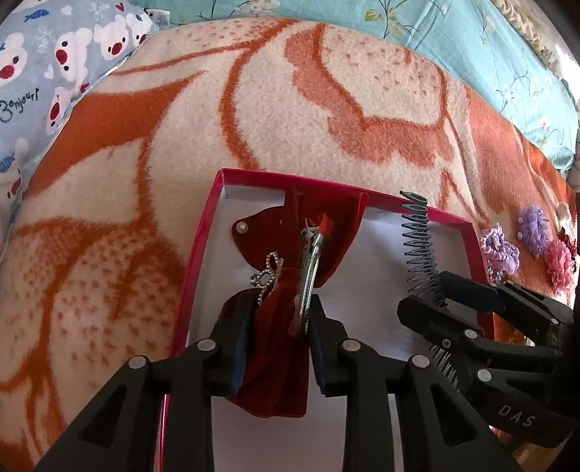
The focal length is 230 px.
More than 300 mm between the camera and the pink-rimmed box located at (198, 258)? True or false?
false

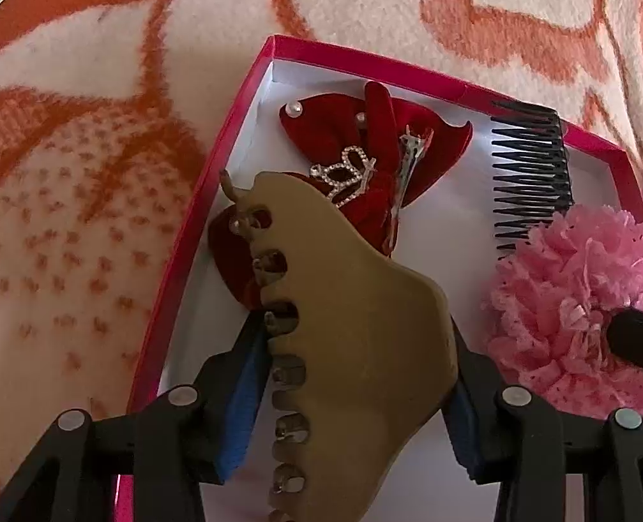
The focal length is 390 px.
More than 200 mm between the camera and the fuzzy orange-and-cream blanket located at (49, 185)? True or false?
false

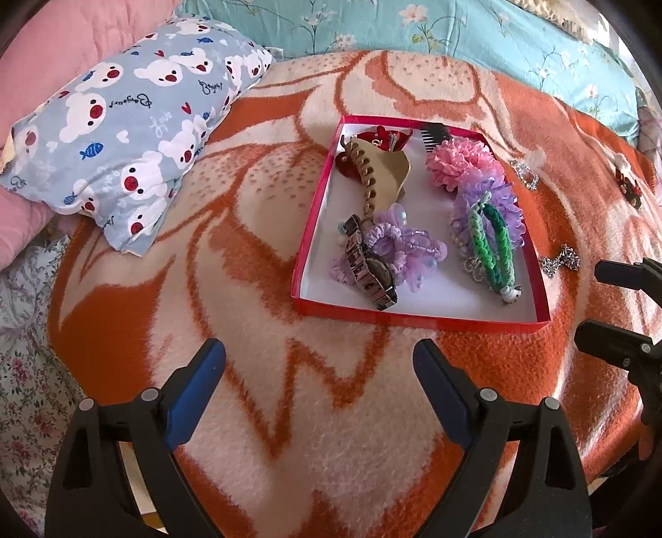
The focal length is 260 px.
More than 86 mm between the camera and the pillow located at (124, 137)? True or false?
true

